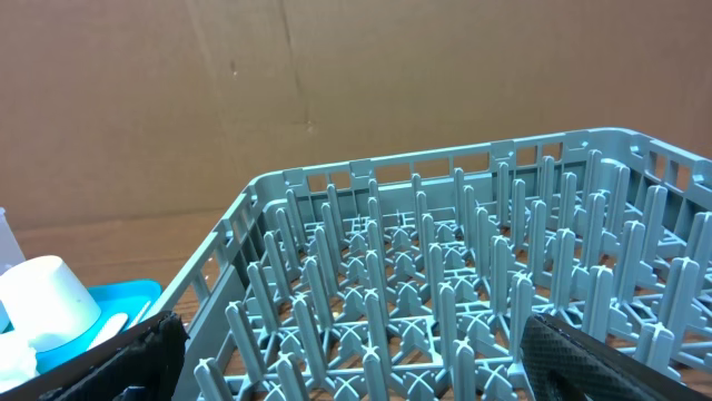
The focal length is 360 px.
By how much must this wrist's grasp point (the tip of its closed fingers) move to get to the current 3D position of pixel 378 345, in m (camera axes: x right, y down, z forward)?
(0.020, 0.078, 0.183)

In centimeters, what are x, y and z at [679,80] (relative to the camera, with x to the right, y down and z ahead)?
(47.0, -17.0, 51.5)

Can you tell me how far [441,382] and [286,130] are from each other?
45.8 centimetres

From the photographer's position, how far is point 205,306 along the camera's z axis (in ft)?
1.057

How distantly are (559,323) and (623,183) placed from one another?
1.401ft

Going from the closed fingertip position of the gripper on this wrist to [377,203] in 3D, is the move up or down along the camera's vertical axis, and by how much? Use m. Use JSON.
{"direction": "up", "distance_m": 0.029}

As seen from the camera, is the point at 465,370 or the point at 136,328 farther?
the point at 465,370

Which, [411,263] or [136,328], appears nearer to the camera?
[136,328]

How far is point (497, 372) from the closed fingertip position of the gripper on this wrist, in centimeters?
22.1

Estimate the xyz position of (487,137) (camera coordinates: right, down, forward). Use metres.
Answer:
(0.216, -0.098, 0.577)

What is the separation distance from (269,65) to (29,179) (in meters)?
0.554

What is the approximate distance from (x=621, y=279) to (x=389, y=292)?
0.207 meters

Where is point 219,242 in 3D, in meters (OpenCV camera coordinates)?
(-0.134, 0.043, 0.363)

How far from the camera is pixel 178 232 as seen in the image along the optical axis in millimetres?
628

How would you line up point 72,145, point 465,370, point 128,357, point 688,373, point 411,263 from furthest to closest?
point 72,145 → point 411,263 → point 688,373 → point 465,370 → point 128,357

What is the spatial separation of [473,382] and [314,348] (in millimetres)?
117

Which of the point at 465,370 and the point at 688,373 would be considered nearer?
the point at 465,370

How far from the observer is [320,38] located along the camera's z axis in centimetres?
53.9

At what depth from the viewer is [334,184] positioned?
0.490 metres

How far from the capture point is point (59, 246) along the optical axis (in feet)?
2.142

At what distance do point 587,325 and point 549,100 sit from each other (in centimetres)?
38.2

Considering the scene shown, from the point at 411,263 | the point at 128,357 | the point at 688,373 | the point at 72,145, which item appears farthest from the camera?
the point at 72,145

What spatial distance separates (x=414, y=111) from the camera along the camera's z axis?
0.571 meters

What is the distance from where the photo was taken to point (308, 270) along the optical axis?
312 mm

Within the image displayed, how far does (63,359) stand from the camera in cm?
37.4

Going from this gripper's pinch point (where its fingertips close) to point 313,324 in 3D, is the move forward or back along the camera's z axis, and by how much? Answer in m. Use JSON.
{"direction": "forward", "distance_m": 0.178}

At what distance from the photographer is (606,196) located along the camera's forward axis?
441 millimetres
